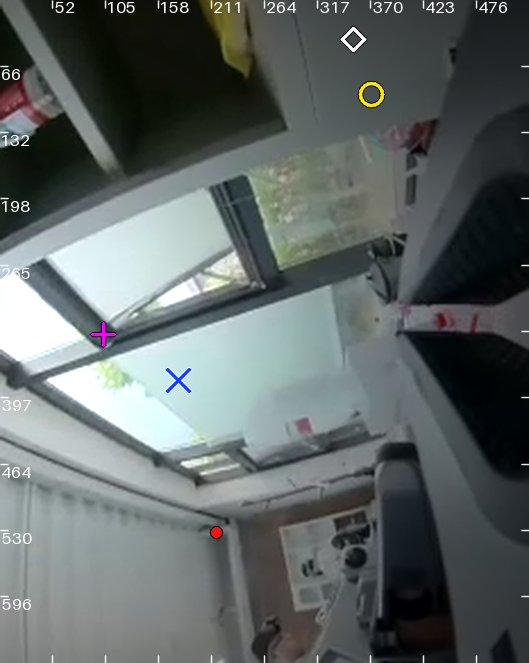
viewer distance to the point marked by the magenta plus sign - 1.53 m.
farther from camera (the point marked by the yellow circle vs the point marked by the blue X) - The point marked by the blue X.
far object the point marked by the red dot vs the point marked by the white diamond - The point marked by the red dot.
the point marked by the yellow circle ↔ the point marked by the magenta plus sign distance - 1.54 m.
